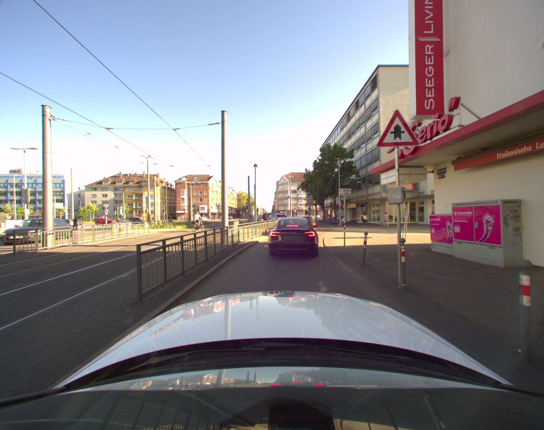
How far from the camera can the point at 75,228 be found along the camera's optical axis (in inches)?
400

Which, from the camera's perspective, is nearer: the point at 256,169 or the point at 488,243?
the point at 488,243

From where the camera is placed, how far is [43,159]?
9.22 meters

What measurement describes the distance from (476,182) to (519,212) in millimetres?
1415

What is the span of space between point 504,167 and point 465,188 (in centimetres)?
121

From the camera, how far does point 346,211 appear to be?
38016 mm

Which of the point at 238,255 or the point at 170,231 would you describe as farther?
the point at 170,231

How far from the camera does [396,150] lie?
164 inches

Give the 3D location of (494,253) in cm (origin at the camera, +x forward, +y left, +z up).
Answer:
(535, -577, -104)

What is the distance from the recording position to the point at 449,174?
23.8 feet

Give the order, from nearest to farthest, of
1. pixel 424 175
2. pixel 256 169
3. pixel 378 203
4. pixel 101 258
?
pixel 101 258 < pixel 424 175 < pixel 256 169 < pixel 378 203

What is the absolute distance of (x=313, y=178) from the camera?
109 feet

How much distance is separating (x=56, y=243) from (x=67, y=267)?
5.29m

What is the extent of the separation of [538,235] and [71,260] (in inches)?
524

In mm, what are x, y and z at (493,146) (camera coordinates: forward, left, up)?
(5798, -6209, 1903)

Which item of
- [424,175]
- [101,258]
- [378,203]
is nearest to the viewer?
[101,258]

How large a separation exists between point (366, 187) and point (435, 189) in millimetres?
22962

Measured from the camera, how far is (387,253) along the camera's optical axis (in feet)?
24.2

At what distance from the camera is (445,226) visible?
703 centimetres

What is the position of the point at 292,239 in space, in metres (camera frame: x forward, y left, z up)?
(6.92, -0.57, -0.85)

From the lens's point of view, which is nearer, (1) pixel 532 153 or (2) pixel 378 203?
(1) pixel 532 153

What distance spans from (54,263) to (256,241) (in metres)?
7.43

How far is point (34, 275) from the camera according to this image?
4932 millimetres
